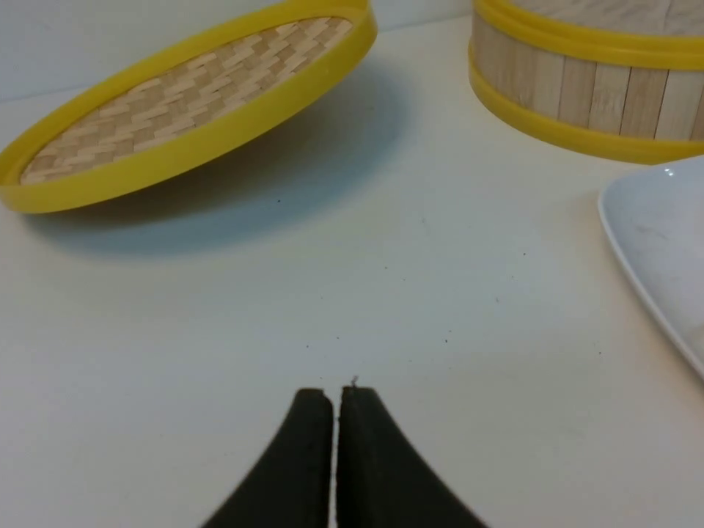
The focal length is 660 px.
Input: Looking at this photo, what's the depth of the spot at (116, 489)?
a. 48.8 cm b. 93.3 cm c. 25.5 cm d. 178.4 cm
Output: c
Input: Does the spot at (590, 31) or the spot at (550, 347) sit farther from the camera?
a. the spot at (550, 347) b. the spot at (590, 31)
Output: b
Input: Verify: the spot at (57, 183) has smaller depth from the camera than the spot at (325, 201).
a. No b. Yes
Output: b
Input: Need depth of the spot at (393, 304) from the camera.
a. 50.9 cm b. 129.1 cm c. 81.0 cm d. 31.9 cm
Output: d
Input: What distance separates the spot at (57, 183) from the spot at (23, 359)?
a. 4.1 cm b. 8.7 cm
Output: b
Input: the depth at the spot at (23, 359)?
a. 83.7 cm b. 30.9 cm c. 50.8 cm
Output: b
